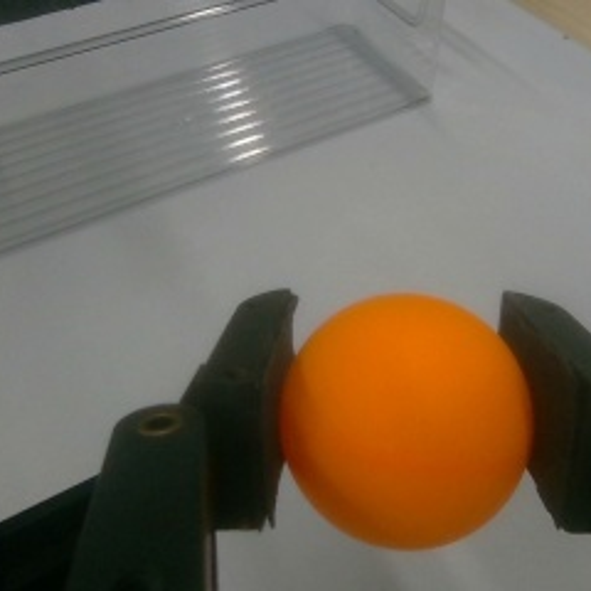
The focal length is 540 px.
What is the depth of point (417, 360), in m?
0.076
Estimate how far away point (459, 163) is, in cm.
25.3
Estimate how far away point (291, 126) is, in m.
0.268
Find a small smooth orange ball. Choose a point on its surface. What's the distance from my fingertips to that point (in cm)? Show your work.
Where the fingertips would meet: pixel (388, 326), depth: about 11.2 cm
Small smooth orange ball: pixel (407, 427), depth: about 7.3 cm
Forward = object depth - fingertip depth = 7.3 - 11.2 = -3.9 cm
Right of the fingertips: about -0.1 cm
Down from the fingertips: about 1.1 cm
Straight-line distance = sqrt(forward^2 + right^2 + down^2) = sqrt((-3.9)^2 + (-0.1)^2 + 1.1^2) = 4.1 cm
